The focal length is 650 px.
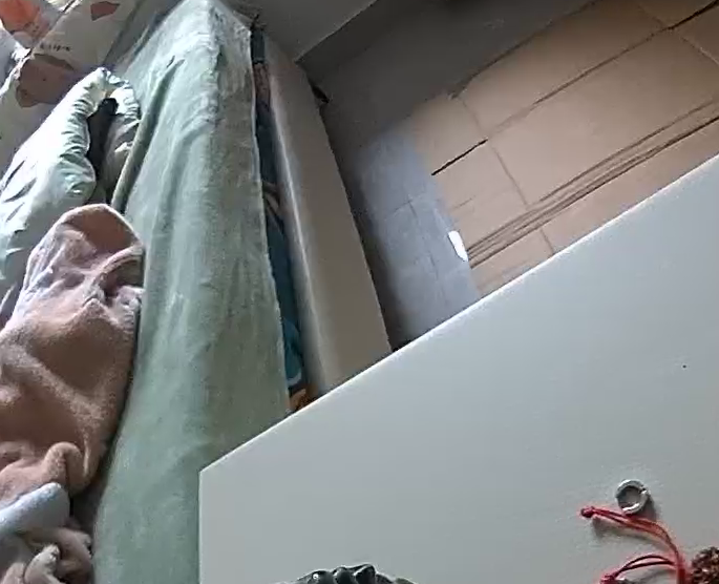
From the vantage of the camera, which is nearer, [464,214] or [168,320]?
[168,320]

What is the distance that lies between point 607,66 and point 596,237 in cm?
91.8

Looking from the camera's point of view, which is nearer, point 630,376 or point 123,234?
point 630,376

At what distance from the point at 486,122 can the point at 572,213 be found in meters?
0.335

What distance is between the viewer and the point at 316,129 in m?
1.272

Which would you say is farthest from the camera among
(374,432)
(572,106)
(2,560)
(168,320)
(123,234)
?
(572,106)

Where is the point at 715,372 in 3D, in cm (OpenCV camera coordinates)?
(13.8, 2.2, 22.3)

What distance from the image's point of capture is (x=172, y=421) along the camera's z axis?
0.449 metres

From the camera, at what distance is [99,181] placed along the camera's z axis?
34.60 inches

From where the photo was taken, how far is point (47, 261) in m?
0.667

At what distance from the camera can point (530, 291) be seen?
30.5 centimetres

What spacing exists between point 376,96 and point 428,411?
1.314 metres

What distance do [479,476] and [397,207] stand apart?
97.2 centimetres

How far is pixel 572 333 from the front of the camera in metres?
0.276

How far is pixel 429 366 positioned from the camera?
320 mm

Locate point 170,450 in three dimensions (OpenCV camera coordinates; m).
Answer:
(-0.131, 0.107, 0.425)

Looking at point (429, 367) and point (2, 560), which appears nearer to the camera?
point (429, 367)

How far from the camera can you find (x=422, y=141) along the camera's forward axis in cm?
128.2

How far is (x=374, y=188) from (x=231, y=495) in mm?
995

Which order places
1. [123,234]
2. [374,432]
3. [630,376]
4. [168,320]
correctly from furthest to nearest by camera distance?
1. [123,234]
2. [168,320]
3. [374,432]
4. [630,376]

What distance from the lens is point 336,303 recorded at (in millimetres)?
784

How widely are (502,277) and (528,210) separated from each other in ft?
0.420

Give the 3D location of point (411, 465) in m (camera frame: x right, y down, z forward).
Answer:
(0.025, 0.079, 0.291)
